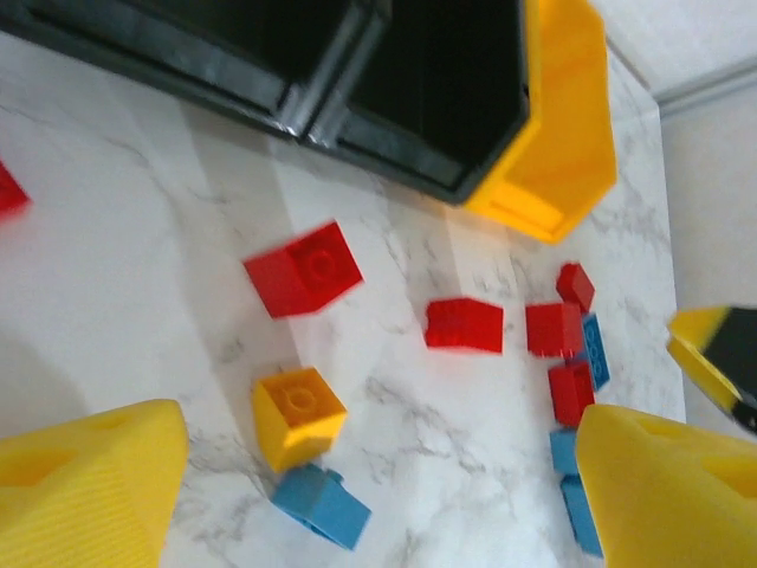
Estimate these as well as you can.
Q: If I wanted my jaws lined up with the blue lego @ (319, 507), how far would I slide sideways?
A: 0.026 metres left
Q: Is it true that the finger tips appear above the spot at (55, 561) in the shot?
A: Yes
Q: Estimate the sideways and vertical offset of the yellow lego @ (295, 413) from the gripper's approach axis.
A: 0.038 metres left, 0.076 metres down
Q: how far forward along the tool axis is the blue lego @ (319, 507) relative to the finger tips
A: Approximately 0.055 metres
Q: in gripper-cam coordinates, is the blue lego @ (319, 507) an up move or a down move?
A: Down
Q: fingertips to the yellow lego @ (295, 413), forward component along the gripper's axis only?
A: Approximately 0.078 metres
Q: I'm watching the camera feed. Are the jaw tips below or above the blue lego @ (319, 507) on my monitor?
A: Above
